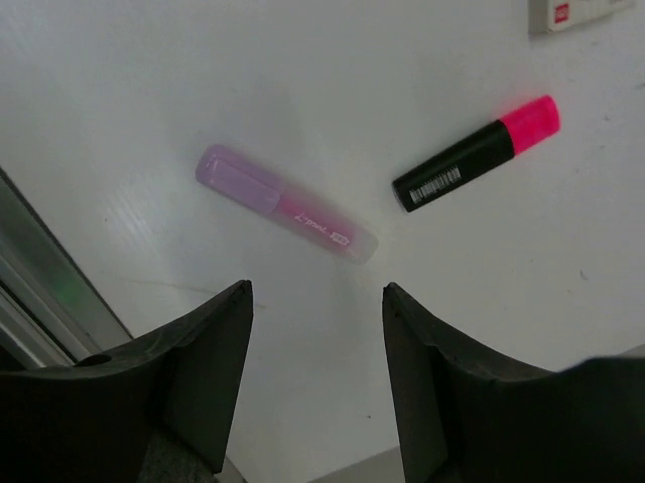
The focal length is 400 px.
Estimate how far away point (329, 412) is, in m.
0.335
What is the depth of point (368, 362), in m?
0.317
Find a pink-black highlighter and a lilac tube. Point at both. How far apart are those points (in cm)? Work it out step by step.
Pink-black highlighter: at (476, 154), depth ≈ 23.5 cm
Lilac tube: at (284, 203), depth ≈ 23.3 cm
Offset across the image ≈ 11.7 cm
Depth offset = 23.5 − 23.3 = 0.2 cm
Straight-line distance = √(offset across the image² + depth offset²) = √(11.7² + 0.2²) = 11.7 cm
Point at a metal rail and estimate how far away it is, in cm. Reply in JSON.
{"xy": [40, 291], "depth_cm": 23.2}
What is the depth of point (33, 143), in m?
0.196
